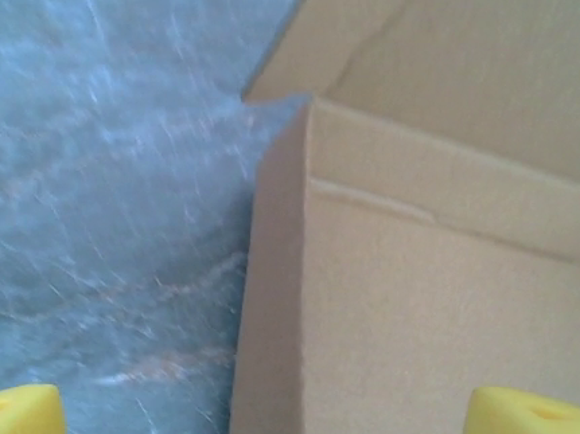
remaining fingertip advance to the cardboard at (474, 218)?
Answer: 6.9 in
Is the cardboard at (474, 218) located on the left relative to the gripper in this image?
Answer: no
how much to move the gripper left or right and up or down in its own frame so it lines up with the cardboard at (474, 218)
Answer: right: 4.2 in / down: 1.8 in
